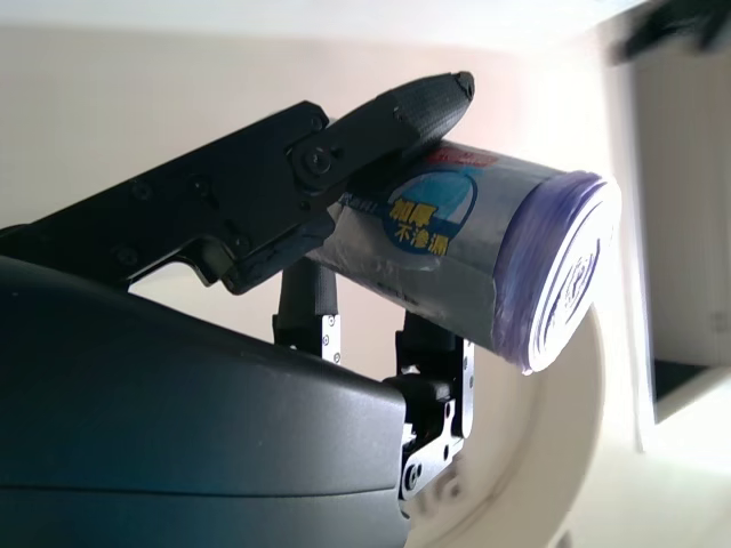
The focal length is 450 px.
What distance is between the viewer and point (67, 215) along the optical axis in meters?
0.07

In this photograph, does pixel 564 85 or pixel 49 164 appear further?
pixel 564 85

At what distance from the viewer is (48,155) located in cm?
50.8

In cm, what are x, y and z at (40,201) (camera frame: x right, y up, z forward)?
(-38.4, 8.5, 51.1)

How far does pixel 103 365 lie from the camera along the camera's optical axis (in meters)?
0.05

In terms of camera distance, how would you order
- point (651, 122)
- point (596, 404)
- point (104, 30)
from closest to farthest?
point (104, 30) → point (596, 404) → point (651, 122)

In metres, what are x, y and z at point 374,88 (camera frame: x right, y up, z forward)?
(-0.001, 0.273, 0.653)

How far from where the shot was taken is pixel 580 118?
33.34 inches

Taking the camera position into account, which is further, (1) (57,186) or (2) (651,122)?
(2) (651,122)

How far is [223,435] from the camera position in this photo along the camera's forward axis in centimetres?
6.3

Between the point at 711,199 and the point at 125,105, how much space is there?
147.9cm

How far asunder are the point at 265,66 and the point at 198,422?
609 mm

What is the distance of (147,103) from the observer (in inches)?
21.26

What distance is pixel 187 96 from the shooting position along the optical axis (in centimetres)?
55.6

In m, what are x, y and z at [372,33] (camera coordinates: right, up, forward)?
(-0.003, 0.304, 0.562)

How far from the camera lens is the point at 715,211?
128.9cm

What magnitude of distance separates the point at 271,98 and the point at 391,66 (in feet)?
0.62

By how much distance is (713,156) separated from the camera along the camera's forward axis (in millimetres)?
1253

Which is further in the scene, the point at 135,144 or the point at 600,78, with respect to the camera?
the point at 600,78

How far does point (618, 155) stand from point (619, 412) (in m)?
0.51

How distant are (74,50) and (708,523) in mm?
1470

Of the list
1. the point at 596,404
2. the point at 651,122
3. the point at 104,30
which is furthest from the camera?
the point at 651,122

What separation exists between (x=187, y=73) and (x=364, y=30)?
0.738 ft
